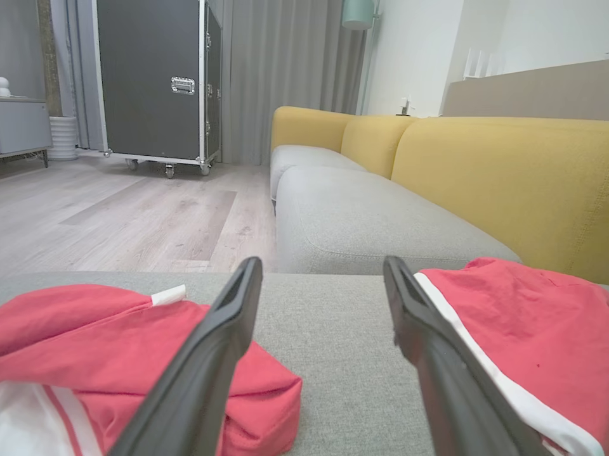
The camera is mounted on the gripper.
the yellow backrest seen at (536, 177) camera range ... 76 centimetres
lens-to-black wheeled case seen at (156, 82) distance ... 227 centimetres
the spot at (39, 139) z distance from camera ... 226 centimetres
viewer distance to the spot at (115, 162) ... 283 centimetres
closest between the spot at (299, 61) and the spot at (42, 61) ... The spot at (42, 61)
farther one between the spot at (170, 239) and the spot at (398, 19) ... The spot at (398, 19)
range to the spot at (398, 17) ... 251 centimetres
